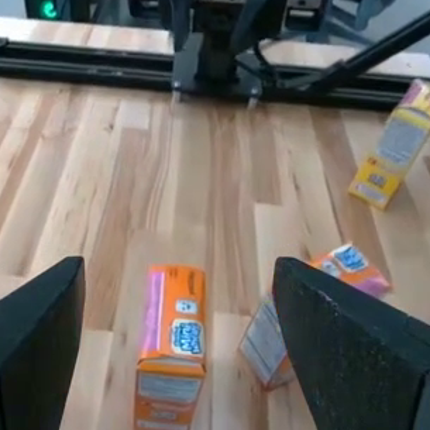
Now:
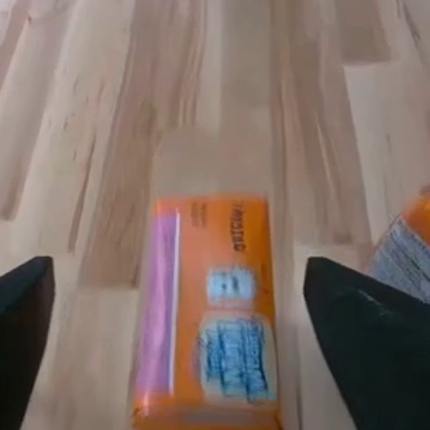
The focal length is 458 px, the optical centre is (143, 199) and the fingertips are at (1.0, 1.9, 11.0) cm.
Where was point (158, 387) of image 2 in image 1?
[151, 347]
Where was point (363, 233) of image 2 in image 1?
[255, 310]
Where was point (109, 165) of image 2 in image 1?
[97, 248]
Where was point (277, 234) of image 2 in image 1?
[207, 299]
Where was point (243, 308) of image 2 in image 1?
[191, 317]
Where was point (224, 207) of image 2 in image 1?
[185, 271]
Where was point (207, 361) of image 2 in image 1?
[175, 337]
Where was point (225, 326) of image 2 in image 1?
[183, 324]
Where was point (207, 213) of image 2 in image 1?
[177, 273]
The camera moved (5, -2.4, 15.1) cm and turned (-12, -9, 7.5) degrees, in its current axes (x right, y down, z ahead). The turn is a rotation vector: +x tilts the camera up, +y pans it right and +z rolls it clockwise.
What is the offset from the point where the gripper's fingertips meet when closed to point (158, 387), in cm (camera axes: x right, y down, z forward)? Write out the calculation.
Match in image 1: (151, 347)
Lens distortion: small
Corrected for the turn = (151, 347) rotated by (12, 9, -7.5) degrees = (235, 241)
Disparity in y = 241 - 387 = -146 px
Pixels from centre = 241 - 199 = 42 px
Depth = (focal length * move down - pixels from centre * move ahead) / disparity = (458 * (-2.4) - 42 * 15.1) / (-146) = (-1099.2 - 634.2) / (-146) = -1733.4 / (-146) = 11.9 cm
Right of the camera = (x - centre x) * depth / focal length = (158 - 143) * 11.9 / 458 = 0.4 cm
Down from the camera = (y - centre y) * depth / focal length = (387 - 199) * 11.9 / 458 = 4.9 cm
Offset = (right, down, depth) - fingertips = (0.4, 4.9, 11.9) - (1.0, 1.9, 11.0) = (-0.6, 3.0, 0.9) cm
If I closed now, would that point be between the fingertips? no
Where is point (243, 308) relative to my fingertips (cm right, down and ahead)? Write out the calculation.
Match in image 1: (191, 317)
Lens distortion: small
Corrected for the turn = (191, 317) rotated by (12, 9, -7.5) degrees = (272, 209)
Disparity in y = 209 - 308 = -99 px
Pixels from centre = 209 - 199 = 10 px
Depth = (focal length * move down - pixels from centre * move ahead) / disparity = (458 * (-2.4) - 10 * 15.1) / (-99) = (-1099.2 - 151) / (-99) = -1250.2 / (-99) = 12.6 cm
Right of the camera = (x - centre x) * depth / focal length = (243 - 143) * 12.6 / 458 = 2.8 cm
Down from the camera = (y - centre y) * depth / focal length = (308 - 199) * 12.6 / 458 = 3.0 cm
Offset = (right, down, depth) - fingertips = (2.8, 3.0, 12.6) - (1.0, 1.9, 11.0) = (1.8, 1.1, 1.6) cm
If I closed now, would that point be between the fingertips? maybe
